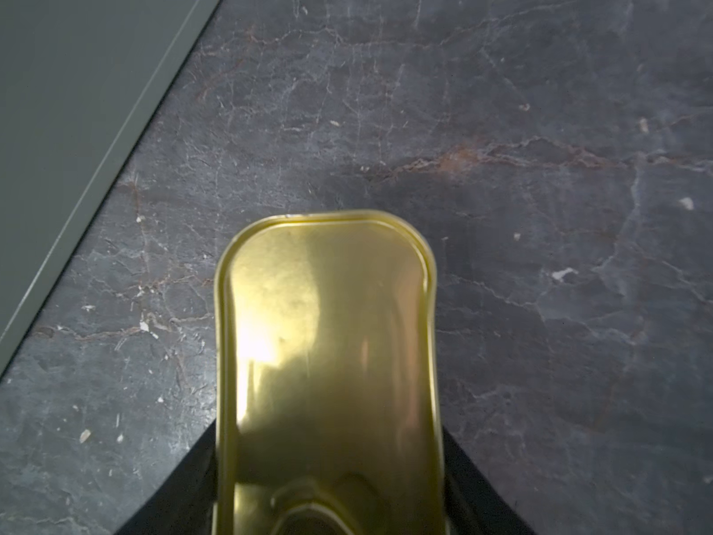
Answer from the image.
depth of the spot at (554, 447): 4.5 inches.
depth of the spot at (582, 367): 4.6 inches.
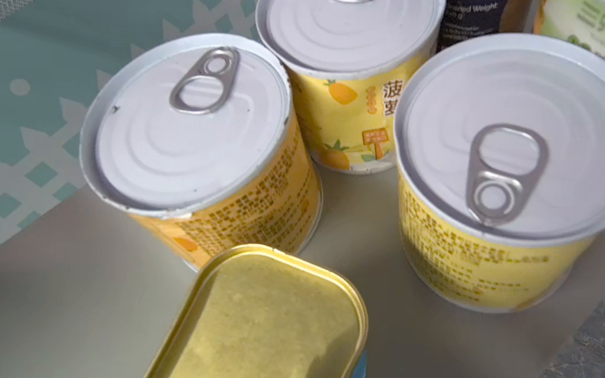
depth of the spot at (548, 330): 5.3 inches.
depth of the spot at (232, 64): 6.1 inches.
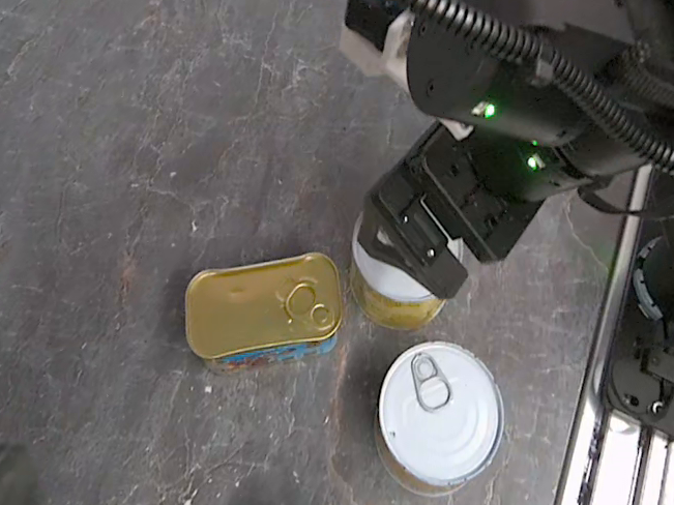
depth of the spot at (660, 290): 19.4 inches.
depth of the spot at (140, 65): 23.6 inches.
